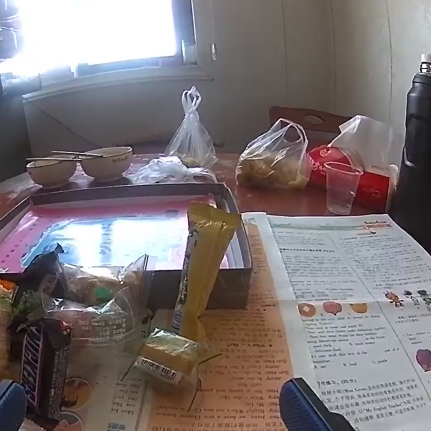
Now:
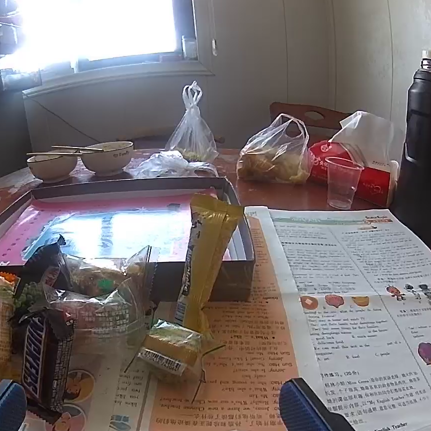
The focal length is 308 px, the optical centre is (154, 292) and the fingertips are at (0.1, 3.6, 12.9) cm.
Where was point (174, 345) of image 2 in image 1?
[171, 354]
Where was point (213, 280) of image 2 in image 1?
[210, 288]
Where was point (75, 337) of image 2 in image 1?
[72, 346]
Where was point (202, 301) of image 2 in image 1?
[199, 309]
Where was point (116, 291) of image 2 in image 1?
[112, 300]
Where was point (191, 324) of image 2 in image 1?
[188, 332]
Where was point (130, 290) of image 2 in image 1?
[127, 299]
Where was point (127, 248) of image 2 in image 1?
[125, 256]
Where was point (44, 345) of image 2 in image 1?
[41, 354]
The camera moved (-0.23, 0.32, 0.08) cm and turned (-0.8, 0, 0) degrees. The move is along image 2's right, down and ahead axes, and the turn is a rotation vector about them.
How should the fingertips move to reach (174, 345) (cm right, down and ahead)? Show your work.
Match in image 1: (171, 354)
Lens distortion: small
With the camera's turn undone = (171, 354) rotated by (0.8, 0, 0) degrees = (171, 350)
Disparity in y = 350 − 345 = 5 px, too small to triangulate
Depth ≈ 19.0 cm
Right of the camera = (x − centre x) × depth ÷ focal length = (174 − 154) × 19.0 ÷ 308 = 1.2 cm
Down from the camera = (y − centre y) × depth ÷ focal length = (345 − 292) × 19.0 ÷ 308 = 3.3 cm
Offset = (right, down, depth) − fingertips = (1.2, 3.3, 19.0) − (0.1, 3.6, 12.9) = (1.1, -0.3, 6.1) cm
Would the fingertips close on that exact spot? no
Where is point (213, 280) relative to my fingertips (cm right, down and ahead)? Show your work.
Match in image 1: (210, 288)
Lens distortion: small
With the camera's turn undone = (210, 288) rotated by (0.8, 0, 0) degrees = (210, 284)
Disparity in y = 284 − 280 = 4 px, too small to triangulate
Depth ≈ 20.9 cm
Right of the camera = (x − centre x) × depth ÷ focal length = (213 − 154) × 20.9 ÷ 308 = 4.0 cm
Down from the camera = (y − centre y) × depth ÷ focal length = (280 − 292) × 20.9 ÷ 308 = -0.8 cm
Offset = (right, down, depth) − fingertips = (4.0, -0.8, 20.9) − (0.1, 3.6, 12.9) = (3.9, -4.4, 8.0) cm
Would the fingertips close on that exact spot? no
